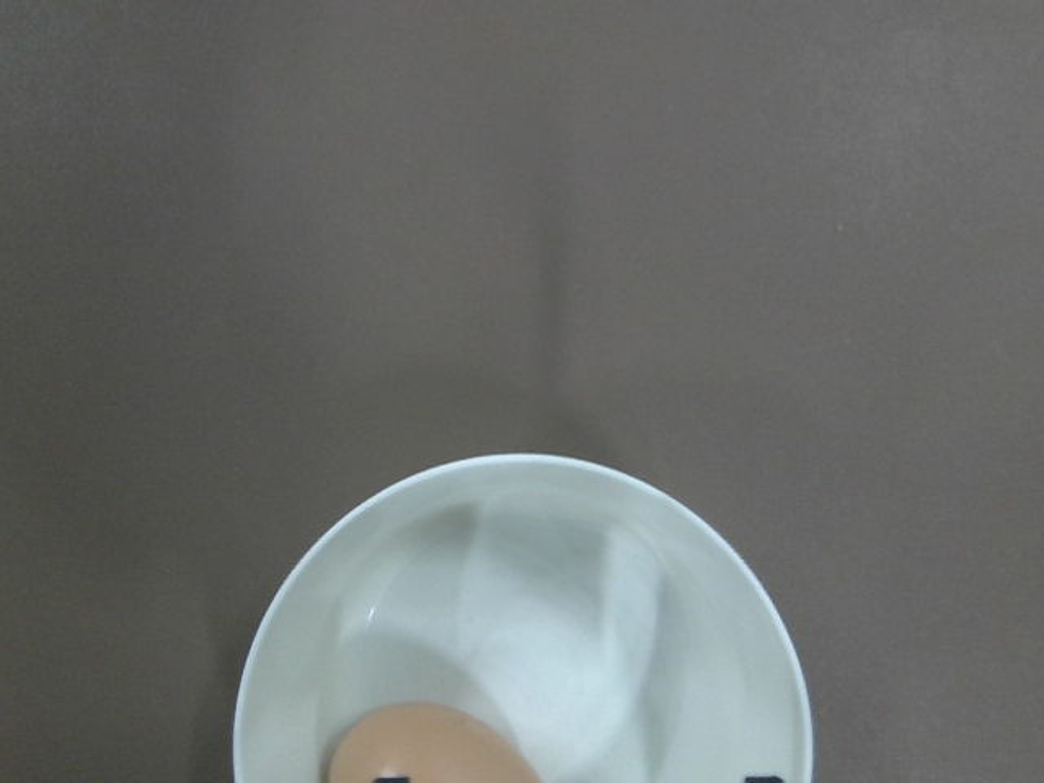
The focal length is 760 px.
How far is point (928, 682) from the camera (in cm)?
20.5
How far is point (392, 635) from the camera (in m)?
0.200
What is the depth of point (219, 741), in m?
0.201
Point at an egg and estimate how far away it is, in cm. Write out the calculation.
Pixel: (433, 747)
Opposite edges: (338, 743), (509, 743)
Span in pixels = 509 - 338 = 171 px
Physical span ≈ 4.3 cm
Depth = focal length × physical span / span in pixels = 760 × 4.3 / 171 = 19.1 cm
